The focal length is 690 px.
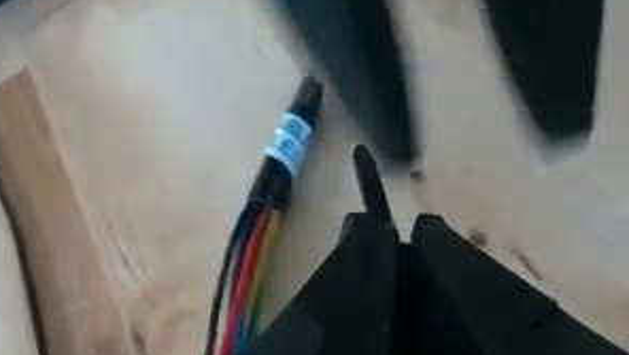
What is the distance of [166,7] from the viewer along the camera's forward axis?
0.935 ft

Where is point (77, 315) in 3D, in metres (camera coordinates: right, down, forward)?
(-0.070, 0.041, 0.210)

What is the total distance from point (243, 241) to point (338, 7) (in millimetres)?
107

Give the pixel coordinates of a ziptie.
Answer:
(368, 179)

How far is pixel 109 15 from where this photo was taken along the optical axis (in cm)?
29.6

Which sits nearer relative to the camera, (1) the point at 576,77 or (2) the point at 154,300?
(1) the point at 576,77

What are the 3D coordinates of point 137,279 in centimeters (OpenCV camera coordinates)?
(-5.3, 3.0, 21.0)

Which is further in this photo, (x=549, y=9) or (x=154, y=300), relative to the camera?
(x=154, y=300)

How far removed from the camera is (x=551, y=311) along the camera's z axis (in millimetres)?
72

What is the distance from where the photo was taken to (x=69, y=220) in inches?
9.22

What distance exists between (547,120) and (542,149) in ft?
0.235

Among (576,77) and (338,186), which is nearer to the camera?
(576,77)

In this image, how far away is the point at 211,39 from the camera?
26.3 cm

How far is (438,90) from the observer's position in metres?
0.209

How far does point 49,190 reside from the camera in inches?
9.69

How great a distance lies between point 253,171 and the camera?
217 mm

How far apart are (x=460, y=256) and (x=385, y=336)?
0.077ft

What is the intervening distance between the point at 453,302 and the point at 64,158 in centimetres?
20.9
